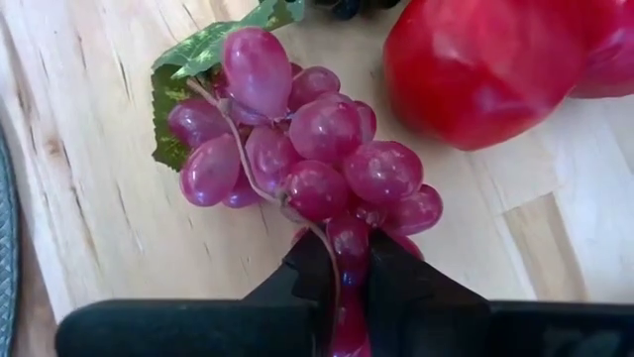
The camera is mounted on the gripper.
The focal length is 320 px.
- Estimate the true distance between the point at (236, 108) and the big red pepper at (486, 64). Reply in plain English.
- The actual distance between the point at (236, 108) and the big red pepper at (486, 64) is close to 8 centimetres.
- Say the depth of the big red pepper at (486, 64). Reply in plain English.
- From where the picture was taken, the big red pepper at (486, 64) is about 9 centimetres away.
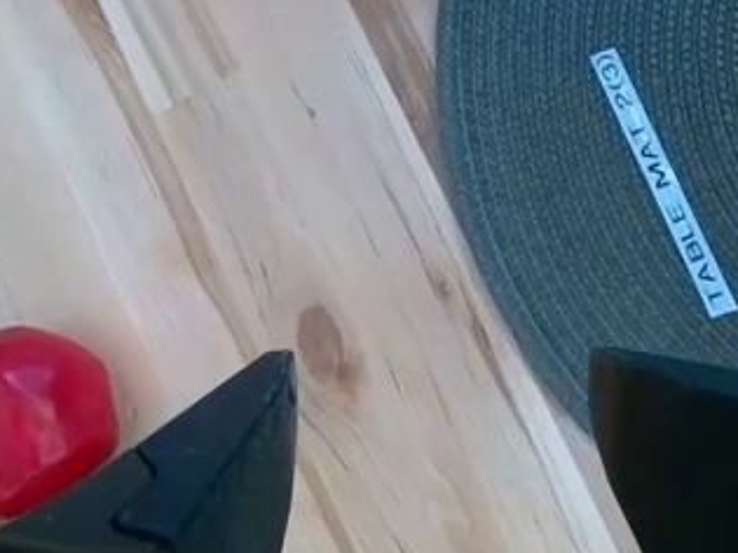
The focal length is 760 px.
- Estimate the true distance between the grey round mat at (643, 179) and the point at (343, 324). Reply in plain English.
- The actual distance between the grey round mat at (643, 179) and the point at (343, 324) is close to 12 centimetres.
- Say the depth of the grey round mat at (643, 179). Reply in plain English.
- From where the picture was taken, the grey round mat at (643, 179) is about 26 centimetres away.
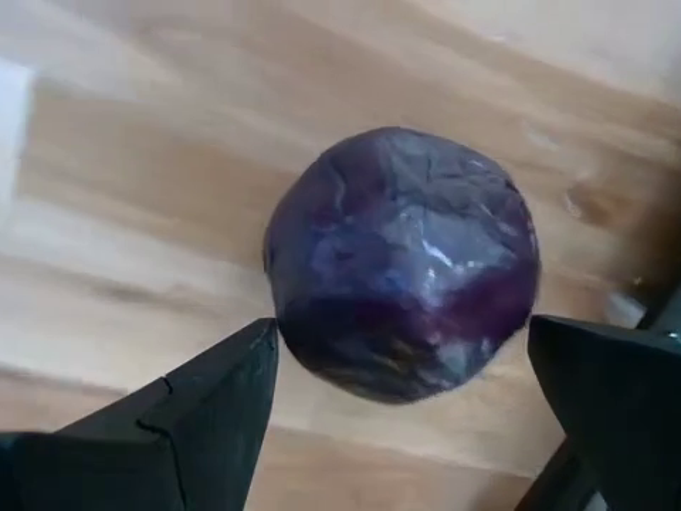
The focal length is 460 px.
- Estimate the true distance between the purple ball at (397, 263) and the point at (593, 335). Reply in plain English.
- The actual distance between the purple ball at (397, 263) and the point at (593, 335) is close to 4 centimetres.
- Say the depth of the point at (593, 335). Reply in plain English.
- From where the picture was taken, the point at (593, 335) is about 8 centimetres away.
